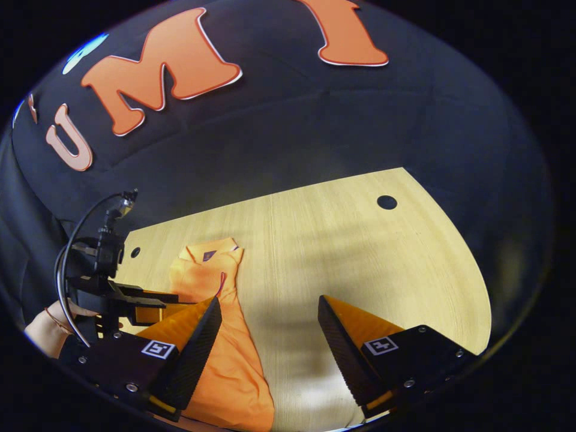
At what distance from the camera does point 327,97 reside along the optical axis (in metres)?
0.312

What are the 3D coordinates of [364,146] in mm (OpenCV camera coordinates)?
(196, -196, 426)

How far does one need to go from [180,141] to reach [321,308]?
0.454 meters

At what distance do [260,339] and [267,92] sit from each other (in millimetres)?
510

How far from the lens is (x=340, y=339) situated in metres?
0.087

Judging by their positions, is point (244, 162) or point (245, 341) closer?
point (245, 341)

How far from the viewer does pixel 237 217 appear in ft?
1.751

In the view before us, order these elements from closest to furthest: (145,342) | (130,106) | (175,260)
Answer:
1. (145,342)
2. (130,106)
3. (175,260)

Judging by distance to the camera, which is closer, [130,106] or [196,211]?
[130,106]

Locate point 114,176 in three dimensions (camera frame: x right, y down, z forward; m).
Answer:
(-0.523, -0.147, 0.396)

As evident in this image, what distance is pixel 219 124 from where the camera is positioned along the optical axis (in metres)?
0.347

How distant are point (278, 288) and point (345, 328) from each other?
0.873 feet

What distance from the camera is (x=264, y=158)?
1.464 ft

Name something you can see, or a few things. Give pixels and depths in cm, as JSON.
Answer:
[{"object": "shirt", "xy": [233, 360], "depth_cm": 22.8}]

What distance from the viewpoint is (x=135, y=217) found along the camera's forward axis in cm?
57.7

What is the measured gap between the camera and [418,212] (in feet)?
1.285

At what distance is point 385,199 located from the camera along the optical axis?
44.9cm

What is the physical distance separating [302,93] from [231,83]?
137 millimetres
